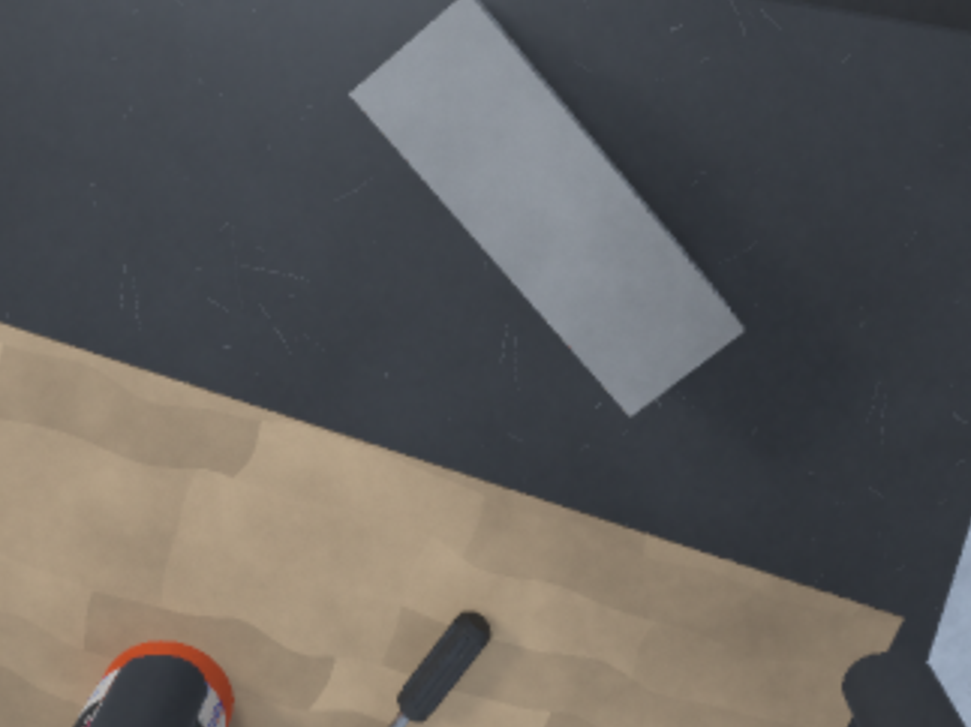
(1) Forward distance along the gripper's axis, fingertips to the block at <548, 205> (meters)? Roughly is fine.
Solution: It's 0.23 m.
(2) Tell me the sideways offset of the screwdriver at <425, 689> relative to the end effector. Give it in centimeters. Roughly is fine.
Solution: That's 4 cm left.
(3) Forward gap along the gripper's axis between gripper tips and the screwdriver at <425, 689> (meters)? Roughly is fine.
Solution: Roughly 0.27 m.
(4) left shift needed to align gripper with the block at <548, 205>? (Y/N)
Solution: N.
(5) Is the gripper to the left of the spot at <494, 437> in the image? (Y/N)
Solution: N.
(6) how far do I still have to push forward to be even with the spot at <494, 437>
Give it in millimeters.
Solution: That'd be 296 mm.
